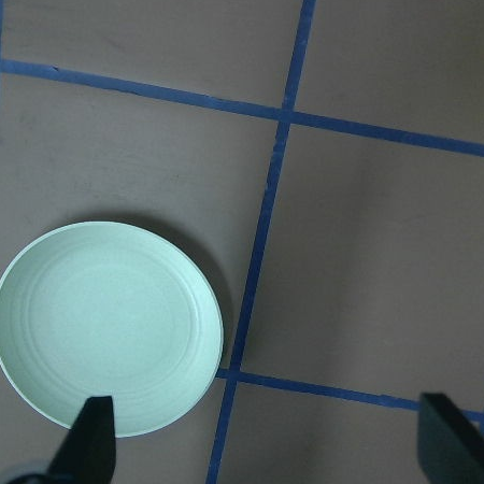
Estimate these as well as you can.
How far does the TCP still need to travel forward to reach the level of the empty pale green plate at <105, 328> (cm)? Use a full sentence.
The axial distance from the jaws to the empty pale green plate at <105, 328> is 28.5cm.

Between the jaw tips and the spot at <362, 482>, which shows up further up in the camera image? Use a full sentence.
In the camera image, the jaw tips appear further up.

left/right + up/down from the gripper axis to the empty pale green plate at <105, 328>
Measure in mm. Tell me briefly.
You'd move 120mm left and 64mm down.

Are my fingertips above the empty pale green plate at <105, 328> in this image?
No.

